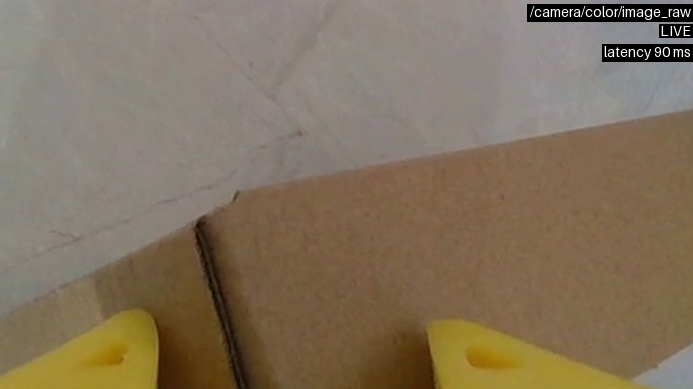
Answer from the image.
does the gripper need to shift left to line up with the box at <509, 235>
nope
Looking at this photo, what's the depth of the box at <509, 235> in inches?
4.3 inches.
